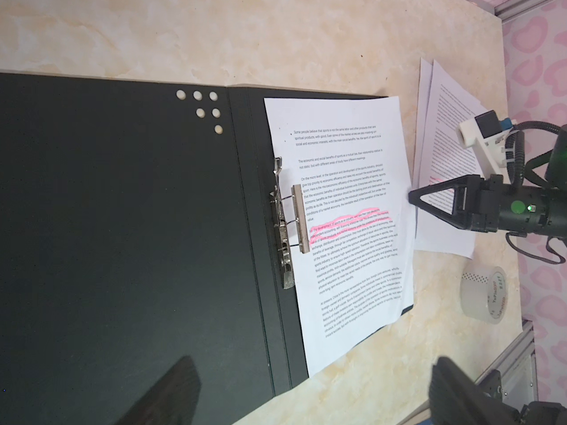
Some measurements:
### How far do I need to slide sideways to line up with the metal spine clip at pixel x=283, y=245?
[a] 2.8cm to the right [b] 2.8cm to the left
[b] 2.8cm to the left

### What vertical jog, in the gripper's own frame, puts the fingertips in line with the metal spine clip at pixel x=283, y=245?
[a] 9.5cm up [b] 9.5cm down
[b] 9.5cm down

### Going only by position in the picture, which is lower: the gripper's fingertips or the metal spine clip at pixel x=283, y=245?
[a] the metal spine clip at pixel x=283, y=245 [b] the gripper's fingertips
[b] the gripper's fingertips

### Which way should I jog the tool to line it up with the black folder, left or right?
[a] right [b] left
[b] left

